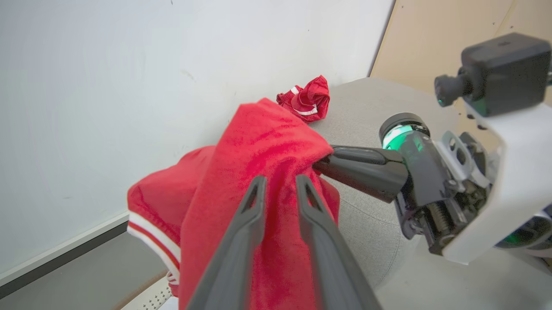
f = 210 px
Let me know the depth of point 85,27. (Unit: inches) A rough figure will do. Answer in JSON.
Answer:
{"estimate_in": 15}
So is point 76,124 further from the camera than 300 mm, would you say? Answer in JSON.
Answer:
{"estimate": true}
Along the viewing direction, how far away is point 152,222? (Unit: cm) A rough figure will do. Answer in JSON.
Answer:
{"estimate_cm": 14}
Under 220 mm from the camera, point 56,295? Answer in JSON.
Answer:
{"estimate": false}
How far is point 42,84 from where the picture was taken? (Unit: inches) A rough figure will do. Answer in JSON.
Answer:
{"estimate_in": 15}
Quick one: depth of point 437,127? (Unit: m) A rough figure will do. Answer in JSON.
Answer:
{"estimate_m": 0.63}
